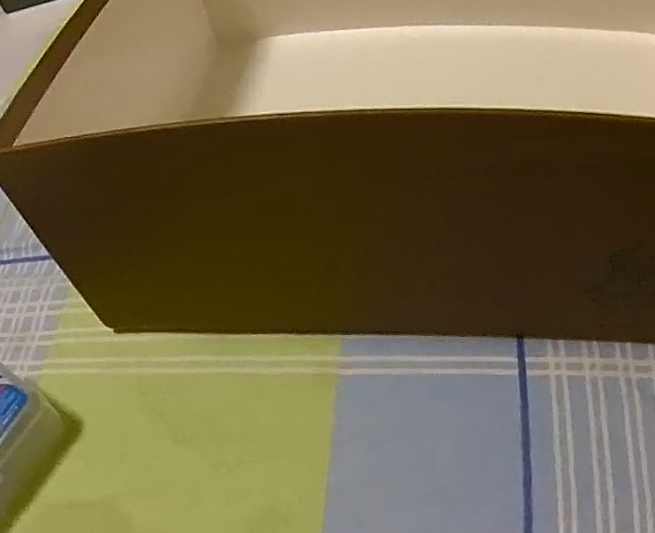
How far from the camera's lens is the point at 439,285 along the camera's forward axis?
24.5 centimetres

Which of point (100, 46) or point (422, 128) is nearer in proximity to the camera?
point (422, 128)

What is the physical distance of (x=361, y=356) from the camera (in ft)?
0.896

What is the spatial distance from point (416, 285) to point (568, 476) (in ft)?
0.301

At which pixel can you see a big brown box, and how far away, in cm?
(465, 246), 22.5 cm

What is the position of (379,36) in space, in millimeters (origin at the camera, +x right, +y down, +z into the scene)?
(34, -153, 420)

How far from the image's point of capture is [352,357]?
0.274 metres

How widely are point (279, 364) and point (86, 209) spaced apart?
0.104 metres

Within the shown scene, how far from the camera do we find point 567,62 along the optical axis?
1.241 ft

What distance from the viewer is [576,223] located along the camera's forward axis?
205 millimetres

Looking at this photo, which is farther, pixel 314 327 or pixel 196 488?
pixel 314 327

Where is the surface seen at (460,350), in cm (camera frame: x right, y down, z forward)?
(5.5, 3.4, 26.7)

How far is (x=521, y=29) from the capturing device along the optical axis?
1.326 feet

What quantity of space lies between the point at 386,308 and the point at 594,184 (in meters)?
0.101

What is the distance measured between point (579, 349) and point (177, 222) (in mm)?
166

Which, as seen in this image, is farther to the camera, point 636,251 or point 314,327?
point 314,327

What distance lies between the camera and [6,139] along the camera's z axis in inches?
9.00

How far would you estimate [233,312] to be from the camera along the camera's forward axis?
10.97 inches
